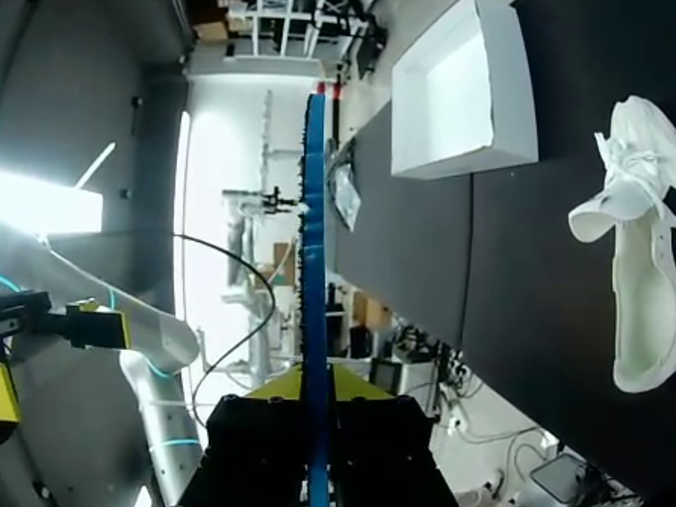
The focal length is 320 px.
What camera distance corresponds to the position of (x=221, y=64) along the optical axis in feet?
13.476

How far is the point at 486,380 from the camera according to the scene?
0.523 meters

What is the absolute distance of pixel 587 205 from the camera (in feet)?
0.622

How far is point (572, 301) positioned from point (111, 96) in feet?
14.600

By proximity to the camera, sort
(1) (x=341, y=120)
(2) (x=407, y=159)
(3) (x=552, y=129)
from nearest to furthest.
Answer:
(3) (x=552, y=129)
(2) (x=407, y=159)
(1) (x=341, y=120)

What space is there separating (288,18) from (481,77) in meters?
3.885

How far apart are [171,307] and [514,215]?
15.708ft

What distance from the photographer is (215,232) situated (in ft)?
14.281

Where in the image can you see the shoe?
[643, 251]

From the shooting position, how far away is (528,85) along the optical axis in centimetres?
38.9

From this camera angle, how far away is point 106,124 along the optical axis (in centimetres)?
292.7

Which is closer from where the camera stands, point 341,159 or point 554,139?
point 554,139

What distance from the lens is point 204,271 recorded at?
4395 millimetres

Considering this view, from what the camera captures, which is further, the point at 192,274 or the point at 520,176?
the point at 192,274

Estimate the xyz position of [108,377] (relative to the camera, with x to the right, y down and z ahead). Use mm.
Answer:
(-2792, 1537, 2965)

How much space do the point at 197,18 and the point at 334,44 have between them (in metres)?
2.178

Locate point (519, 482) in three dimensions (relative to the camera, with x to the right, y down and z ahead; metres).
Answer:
(0.917, 1.120, 1.087)

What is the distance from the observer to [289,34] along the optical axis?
3.984 m

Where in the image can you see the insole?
[313, 244]
